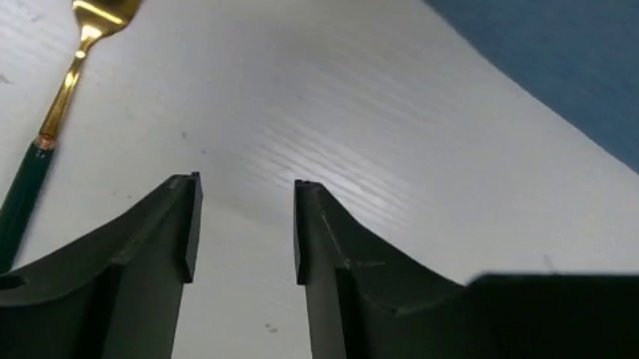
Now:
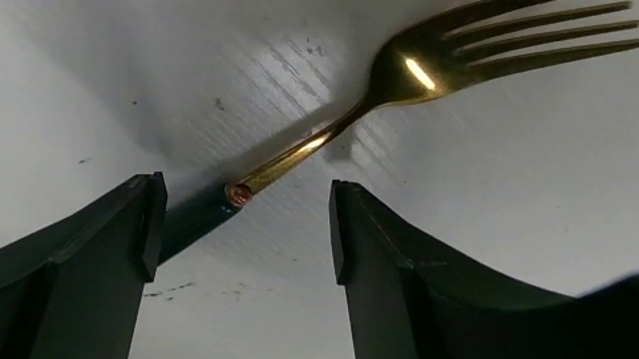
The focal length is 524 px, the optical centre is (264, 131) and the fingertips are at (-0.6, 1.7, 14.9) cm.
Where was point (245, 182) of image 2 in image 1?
[42, 128]
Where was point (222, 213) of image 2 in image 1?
[41, 159]
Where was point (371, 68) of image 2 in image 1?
[73, 12]
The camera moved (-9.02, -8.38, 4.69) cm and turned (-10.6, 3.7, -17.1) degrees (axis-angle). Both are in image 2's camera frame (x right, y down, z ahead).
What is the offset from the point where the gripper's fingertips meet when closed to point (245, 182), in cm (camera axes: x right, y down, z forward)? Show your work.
In image 1: (42, 128)
Lens distortion: small
Corrected for the turn = (42, 128) rotated by (10.6, -3.7, 17.1) degrees = (20, -46)
Shift in y = -46 - 182 = -228 px
Pixels from centre = -46 - 131 = -177 px
Depth = (focal length · move down - pixels from centre · move ahead) / shift = (524 · (-8.38) - (-177) · 4.69) / (-228) = (-4391.12 - (-830.13)) / (-228) = -3560.99 / (-228) = 15.6 cm
Right of the camera = (x - centre x) · depth / focal length = (245 - 264) · 15.6 / 524 = -0.6 cm
Down from the camera = (y - centre y) · depth / focal length = (182 - 131) · 15.6 / 524 = 1.5 cm
From the fingertips = (right, down, depth) - fingertips = (-0.6, 1.5, 15.6) - (-0.6, 1.7, 14.9) = (0.0, -0.2, 0.7) cm
Between the fingers? maybe
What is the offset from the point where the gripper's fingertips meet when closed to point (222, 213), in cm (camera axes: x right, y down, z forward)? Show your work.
In image 1: (41, 159)
Lens distortion: small
Corrected for the turn = (41, 159) rotated by (10.6, -3.7, 17.1) degrees = (12, -13)
Shift in y = -13 - 213 = -226 px
Pixels from centre = -13 - 131 = -144 px
Depth = (focal length · move down - pixels from centre · move ahead) / shift = (524 · (-8.38) - (-144) · 4.69) / (-226) = (-4391.12 - (-675.36)) / (-226) = -3715.76 / (-226) = 16.4 cm
Right of the camera = (x - centre x) · depth / focal length = (222 - 264) · 16.4 / 524 = -1.3 cm
Down from the camera = (y - centre y) · depth / focal length = (213 - 131) · 16.4 / 524 = 2.6 cm
From the fingertips = (right, down, depth) - fingertips = (-1.3, 2.6, 16.4) - (-0.6, 1.7, 14.9) = (-0.7, 0.9, 1.5) cm
Between the fingers? maybe
